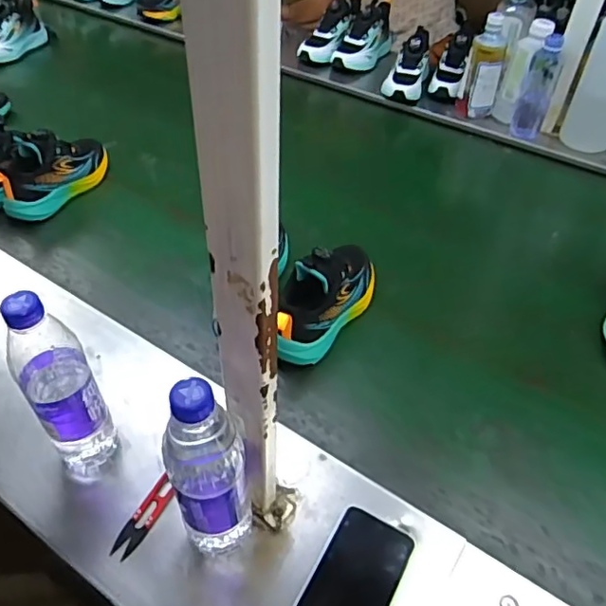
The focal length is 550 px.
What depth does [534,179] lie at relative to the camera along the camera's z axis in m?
1.13

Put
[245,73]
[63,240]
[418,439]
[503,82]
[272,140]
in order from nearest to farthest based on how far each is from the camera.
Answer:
[245,73] → [272,140] → [418,439] → [63,240] → [503,82]

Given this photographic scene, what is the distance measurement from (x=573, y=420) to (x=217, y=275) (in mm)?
517

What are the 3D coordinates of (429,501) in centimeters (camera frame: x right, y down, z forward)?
(13.4, 21.1, 59.4)

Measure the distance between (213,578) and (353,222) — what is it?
583 millimetres

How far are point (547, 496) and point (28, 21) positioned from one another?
1450 mm

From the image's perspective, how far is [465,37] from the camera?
1196mm

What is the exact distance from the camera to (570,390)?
0.68 meters

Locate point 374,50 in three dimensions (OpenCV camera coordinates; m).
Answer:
(0.162, -0.576, 1.271)

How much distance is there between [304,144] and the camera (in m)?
1.34

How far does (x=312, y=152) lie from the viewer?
1340mm

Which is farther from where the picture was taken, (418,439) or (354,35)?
(354,35)

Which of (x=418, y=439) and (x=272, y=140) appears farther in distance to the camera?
(x=418, y=439)

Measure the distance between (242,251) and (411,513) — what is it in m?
0.37

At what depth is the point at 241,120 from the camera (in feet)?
0.83

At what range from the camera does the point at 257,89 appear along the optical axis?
9.44 inches

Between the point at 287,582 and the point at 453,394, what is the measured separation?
1.005 ft

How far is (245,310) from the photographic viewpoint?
0.35 meters

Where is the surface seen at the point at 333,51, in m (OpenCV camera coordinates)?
(0.067, -0.558, 1.233)

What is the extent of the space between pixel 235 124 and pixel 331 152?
1.11 m

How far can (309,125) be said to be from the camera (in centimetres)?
130.7

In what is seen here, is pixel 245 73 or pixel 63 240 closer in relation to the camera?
pixel 245 73

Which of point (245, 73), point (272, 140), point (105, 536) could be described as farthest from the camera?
point (105, 536)
